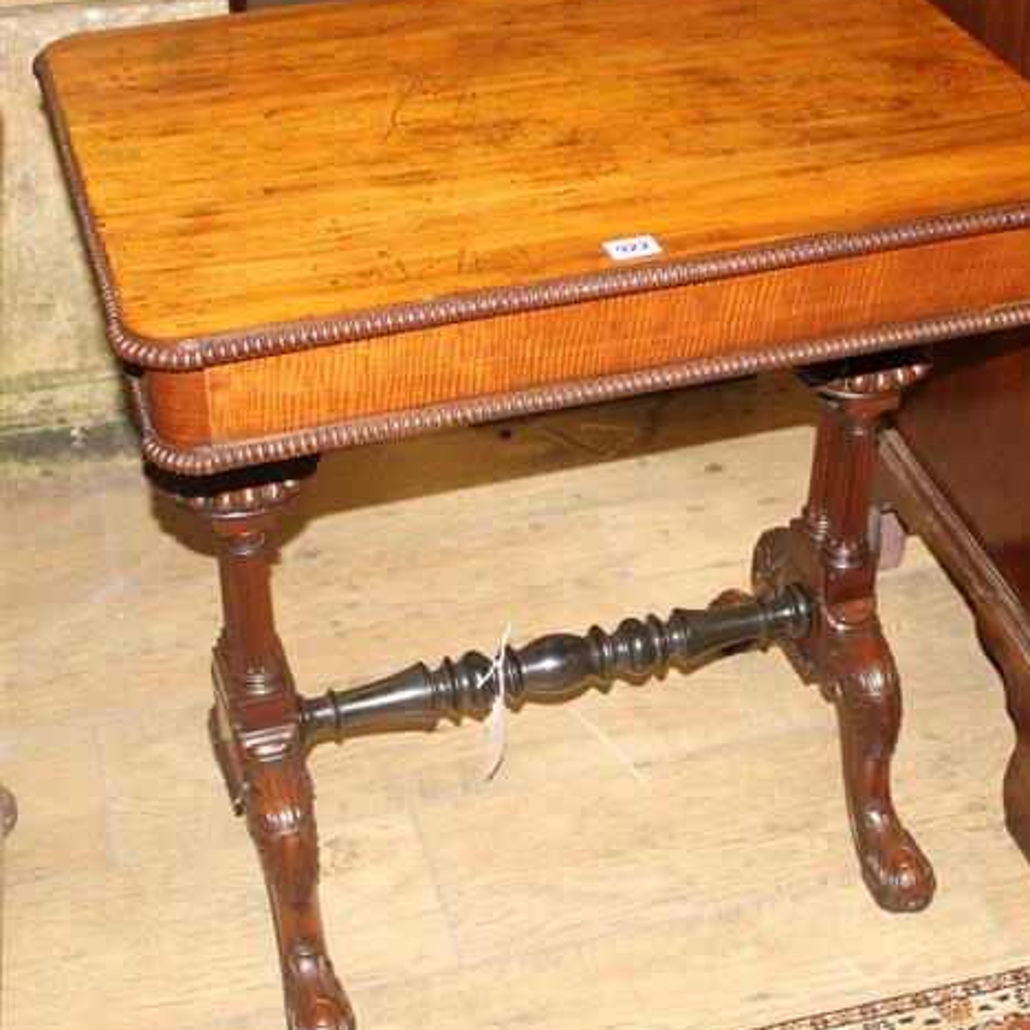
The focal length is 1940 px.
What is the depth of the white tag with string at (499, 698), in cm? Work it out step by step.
Edge pixels: (504, 628), (491, 780)
Actual span ~ 17.2 cm
Apparent span = sqrt((504 - 491)**2 + (780 - 628)**2) = 153 px
Distance = focal length * actual span / apparent span = 1940 * 17.2 / 153 = 218.1 cm
